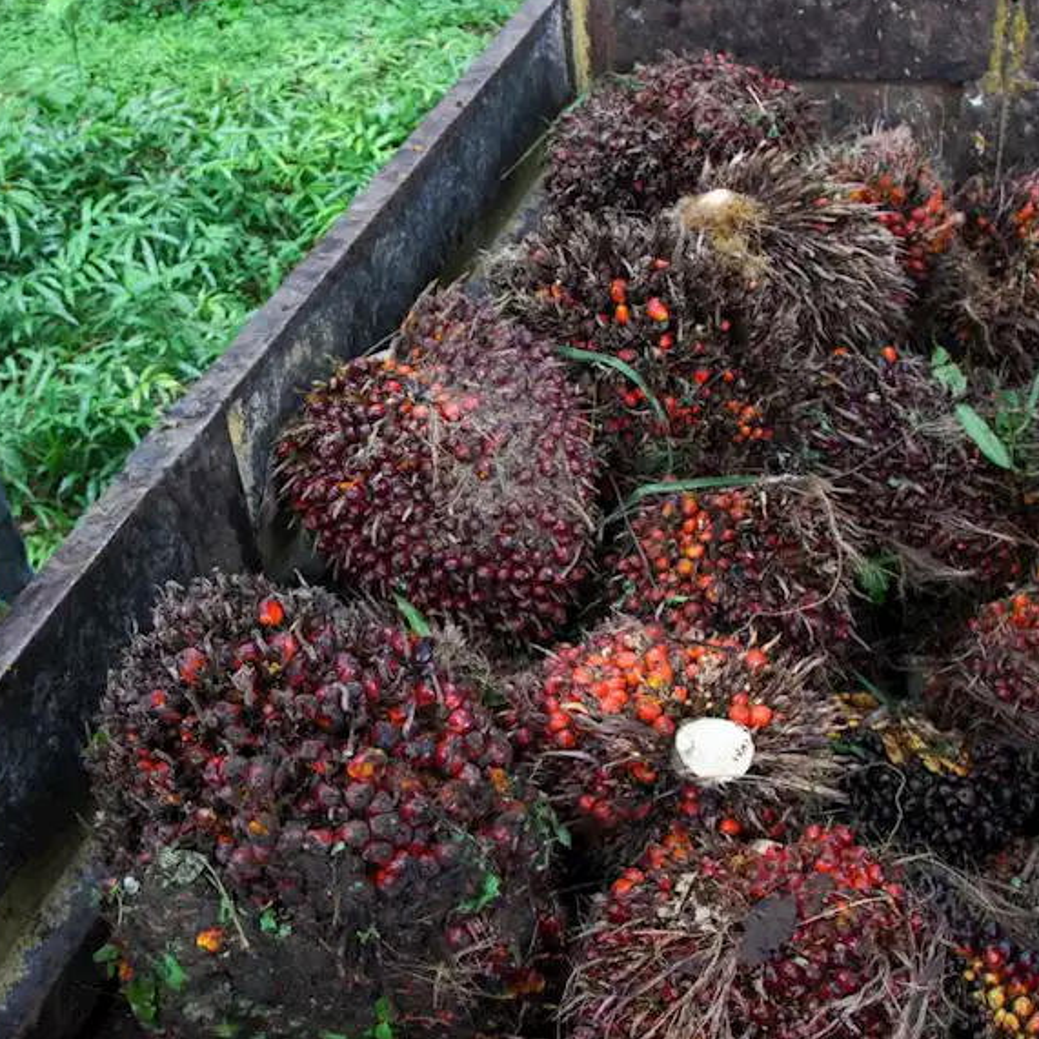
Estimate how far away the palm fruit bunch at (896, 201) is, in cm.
314.6
